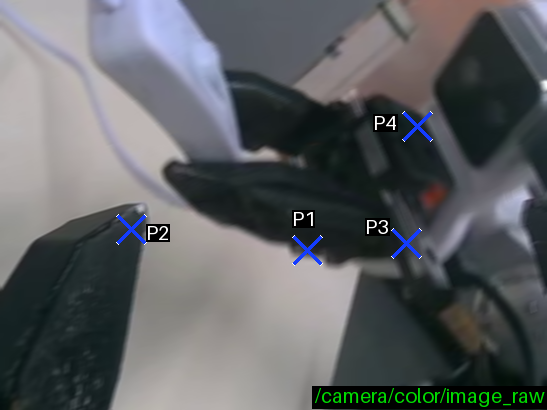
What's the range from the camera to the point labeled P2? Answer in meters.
about 0.095 m

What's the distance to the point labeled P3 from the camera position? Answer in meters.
about 0.174 m

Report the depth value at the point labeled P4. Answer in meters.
about 0.198 m

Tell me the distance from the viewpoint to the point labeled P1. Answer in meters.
about 0.174 m

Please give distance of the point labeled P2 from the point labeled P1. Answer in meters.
about 0.086 m

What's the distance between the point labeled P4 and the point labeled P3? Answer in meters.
about 0.049 m

